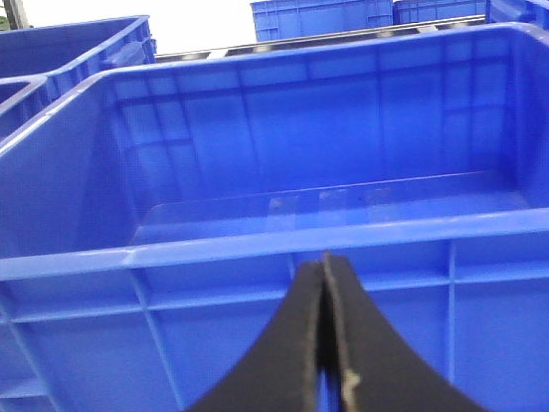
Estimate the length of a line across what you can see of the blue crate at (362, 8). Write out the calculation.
Physical size: about 42.7 cm
Edges: (255, 22), (392, 5)
Size in pixels = sqrt((392 - 255)^2 + (22 - 5)^2) = 138 px
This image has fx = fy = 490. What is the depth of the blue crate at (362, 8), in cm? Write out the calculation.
Depth = focal length * physical size / size in pixels = 490 * 42.7 / 138 = 151.6 cm
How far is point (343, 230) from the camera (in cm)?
21.2
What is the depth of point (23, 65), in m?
0.83
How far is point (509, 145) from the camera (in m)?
0.51
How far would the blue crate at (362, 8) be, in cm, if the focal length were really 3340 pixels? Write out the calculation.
Depth = focal length * physical size / size in pixels = 3340 * 42.7 / 138 = 1033.5 cm
